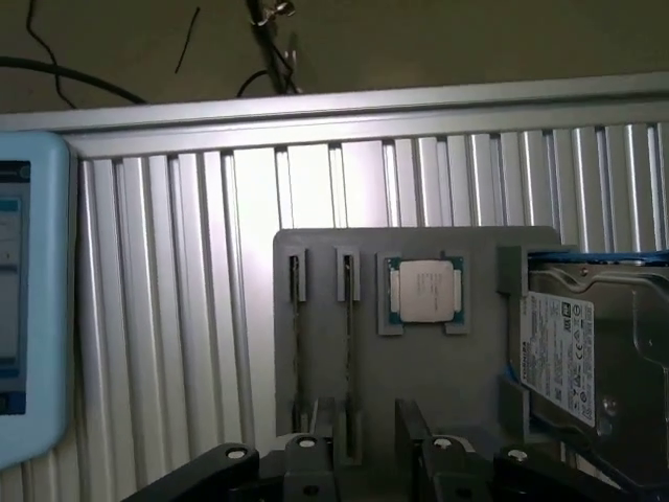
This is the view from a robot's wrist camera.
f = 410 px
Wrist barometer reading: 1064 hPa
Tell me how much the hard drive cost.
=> Can't tell from the photo.
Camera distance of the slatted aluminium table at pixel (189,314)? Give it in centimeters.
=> About 30.2 cm
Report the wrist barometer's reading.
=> 1064 hPa.
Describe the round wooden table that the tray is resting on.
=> The tray is resting on a ridged metal surface, not a round wooden table.
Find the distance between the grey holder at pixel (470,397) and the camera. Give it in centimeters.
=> About 29.6 cm
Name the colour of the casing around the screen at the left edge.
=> Light blue.
